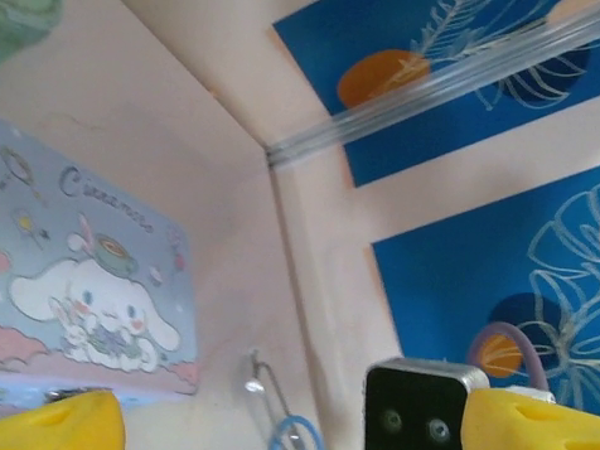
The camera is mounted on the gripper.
what depth is the spot at pixel (279,98) at
Give it in cm. Just the number.
Answer:
85.1
how far between the pale blue cartoon tin at (33,269) and the spot at pixel (223,5)
Give it in cm. Just the number. Write "N/A" for anything that's not in the picture.
Answer:
53.9
Is the spot at pixel (66,183) further away from the camera than the spot at pixel (286,232)?
Answer:
No.
